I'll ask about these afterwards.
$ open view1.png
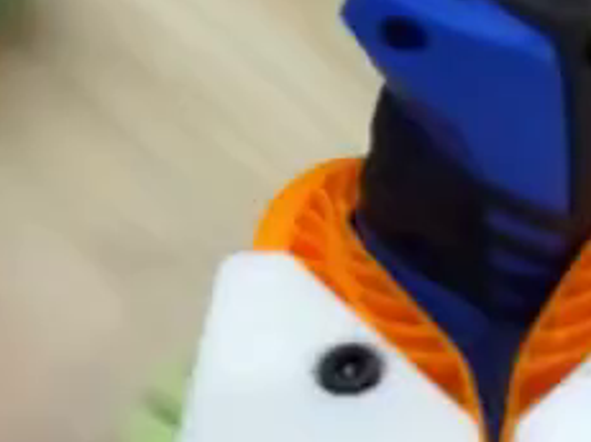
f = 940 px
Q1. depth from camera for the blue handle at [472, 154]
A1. 12.3 centimeters.

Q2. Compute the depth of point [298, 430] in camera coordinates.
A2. 9.3 centimeters.

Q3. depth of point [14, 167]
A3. 46.9 centimeters.

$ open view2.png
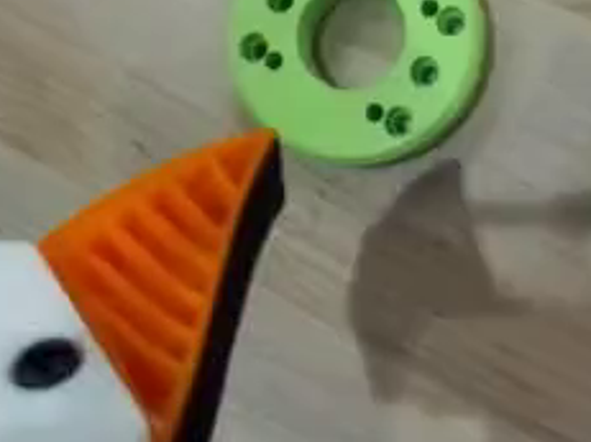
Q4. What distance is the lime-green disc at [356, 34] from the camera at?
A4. 33.3 centimeters.

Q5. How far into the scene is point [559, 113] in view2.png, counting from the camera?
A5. 31.3 centimeters.

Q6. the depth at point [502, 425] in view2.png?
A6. 32.0 centimeters.

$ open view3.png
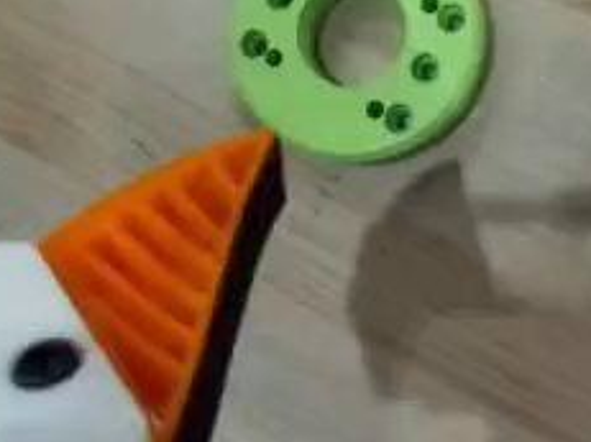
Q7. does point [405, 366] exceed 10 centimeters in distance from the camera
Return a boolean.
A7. True

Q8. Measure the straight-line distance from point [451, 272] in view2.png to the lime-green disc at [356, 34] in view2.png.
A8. 9.1 centimeters.

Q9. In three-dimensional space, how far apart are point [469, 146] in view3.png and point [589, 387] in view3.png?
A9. 9.1 centimeters.

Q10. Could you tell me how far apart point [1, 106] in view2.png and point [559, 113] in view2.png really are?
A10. 21.1 centimeters.

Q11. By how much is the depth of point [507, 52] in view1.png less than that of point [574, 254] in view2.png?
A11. 19.7 centimeters.

